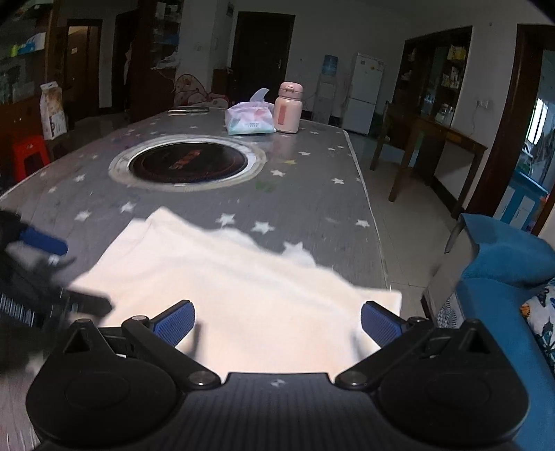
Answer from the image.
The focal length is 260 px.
Seen from the camera, point (393, 247) lies further off than the cloth at pixel (243, 295) by about 1313 mm.
The real-world distance between point (77, 101) and the cloth at pixel (243, 295) is approximately 5004 mm.
The distance between the lens and point (420, 329) is 78 mm.
In the real scene, point (420, 329) and point (192, 39) are separated by 4559 mm, point to point.
